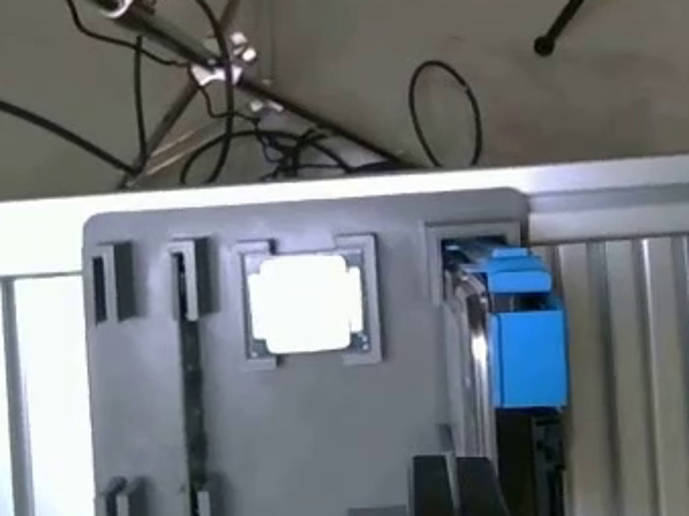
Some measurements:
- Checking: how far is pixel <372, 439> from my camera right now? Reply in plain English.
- About 378mm from the camera.
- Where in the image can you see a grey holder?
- <149, 409>
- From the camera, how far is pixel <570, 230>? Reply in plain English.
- It's roughly 370mm from the lens.
